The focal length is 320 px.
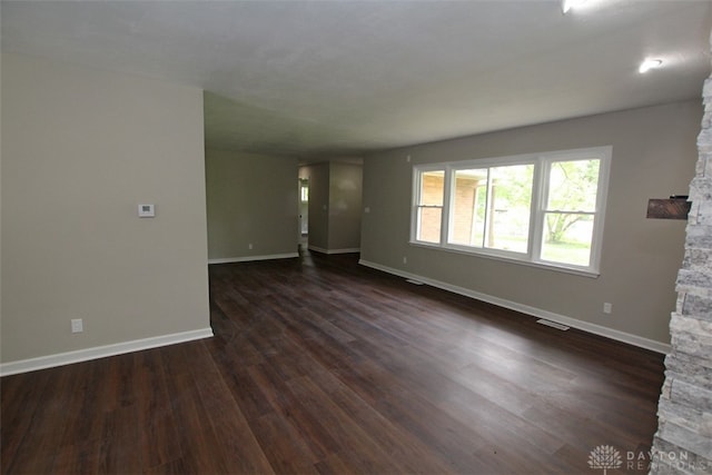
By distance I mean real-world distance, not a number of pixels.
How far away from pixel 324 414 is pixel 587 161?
13.0ft

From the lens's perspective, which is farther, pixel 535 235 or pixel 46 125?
pixel 535 235

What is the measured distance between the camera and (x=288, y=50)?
2.26m

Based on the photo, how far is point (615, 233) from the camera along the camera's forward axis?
3520 millimetres

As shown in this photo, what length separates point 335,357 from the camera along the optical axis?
2998 mm

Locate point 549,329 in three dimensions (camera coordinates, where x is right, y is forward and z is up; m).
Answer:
(2.25, 3.74, -1.08)

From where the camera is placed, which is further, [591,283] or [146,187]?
[591,283]

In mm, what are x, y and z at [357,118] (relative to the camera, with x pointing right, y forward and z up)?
(21, 4039, 1498)

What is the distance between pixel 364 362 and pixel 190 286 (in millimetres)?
1884

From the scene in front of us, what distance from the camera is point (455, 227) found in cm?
547

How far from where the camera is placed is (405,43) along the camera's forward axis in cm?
212

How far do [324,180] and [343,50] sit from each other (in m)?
6.53

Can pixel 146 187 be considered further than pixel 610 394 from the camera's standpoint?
Yes

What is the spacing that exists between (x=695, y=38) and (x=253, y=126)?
4.42 meters

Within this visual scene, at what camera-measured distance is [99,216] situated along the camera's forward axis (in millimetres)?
2799

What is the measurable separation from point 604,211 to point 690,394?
2.68 metres

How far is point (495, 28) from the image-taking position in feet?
6.25

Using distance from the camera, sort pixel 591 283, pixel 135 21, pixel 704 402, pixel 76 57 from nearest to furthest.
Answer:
1. pixel 704 402
2. pixel 135 21
3. pixel 76 57
4. pixel 591 283

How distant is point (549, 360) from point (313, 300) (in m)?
2.95

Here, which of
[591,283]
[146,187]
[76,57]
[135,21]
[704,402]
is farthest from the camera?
[591,283]

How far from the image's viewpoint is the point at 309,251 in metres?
9.01

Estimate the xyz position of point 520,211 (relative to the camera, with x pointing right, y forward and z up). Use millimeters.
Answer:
(2292, 4484, 357)

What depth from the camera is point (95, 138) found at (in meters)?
2.74
